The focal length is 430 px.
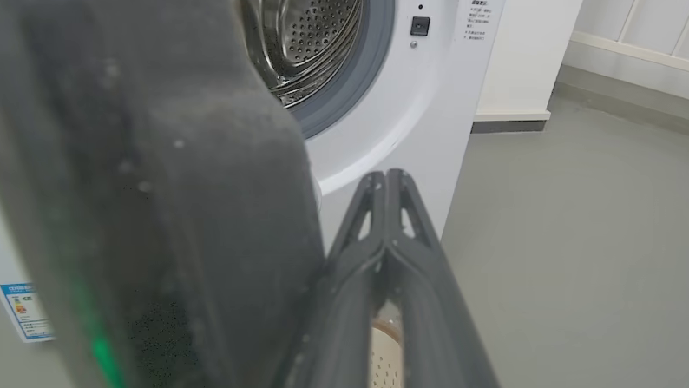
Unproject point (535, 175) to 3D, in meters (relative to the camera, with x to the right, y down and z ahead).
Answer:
(0.530, -0.048, 1.126)

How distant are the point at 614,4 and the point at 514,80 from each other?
74.1 centimetres

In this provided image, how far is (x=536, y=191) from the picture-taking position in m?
1.065

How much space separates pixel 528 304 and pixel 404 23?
1.873 ft

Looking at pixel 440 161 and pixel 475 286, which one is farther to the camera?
pixel 475 286

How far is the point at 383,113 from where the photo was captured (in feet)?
1.777

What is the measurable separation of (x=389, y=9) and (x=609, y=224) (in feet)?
2.745

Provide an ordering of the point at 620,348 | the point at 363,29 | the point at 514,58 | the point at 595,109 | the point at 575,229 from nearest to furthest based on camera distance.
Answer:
the point at 363,29 → the point at 620,348 → the point at 575,229 → the point at 514,58 → the point at 595,109

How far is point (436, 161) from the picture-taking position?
0.584 metres

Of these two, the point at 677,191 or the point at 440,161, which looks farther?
the point at 677,191

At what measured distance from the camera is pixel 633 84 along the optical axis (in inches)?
62.74

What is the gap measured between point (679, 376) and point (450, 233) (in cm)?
47.1

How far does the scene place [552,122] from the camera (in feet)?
4.599

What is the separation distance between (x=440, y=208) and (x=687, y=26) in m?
1.505

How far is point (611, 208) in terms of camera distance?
1019mm

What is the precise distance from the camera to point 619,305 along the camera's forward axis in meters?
0.776

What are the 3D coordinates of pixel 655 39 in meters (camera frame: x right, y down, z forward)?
(1.219, -0.603, 1.473)

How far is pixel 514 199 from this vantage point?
3.393ft

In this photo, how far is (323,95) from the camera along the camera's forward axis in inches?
21.00

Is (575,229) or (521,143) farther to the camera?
(521,143)

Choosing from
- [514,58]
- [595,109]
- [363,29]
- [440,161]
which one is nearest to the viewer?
[363,29]

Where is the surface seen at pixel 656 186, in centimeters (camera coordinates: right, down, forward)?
(89.7, -1.7, 111.8)

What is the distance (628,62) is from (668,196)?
2.568 feet
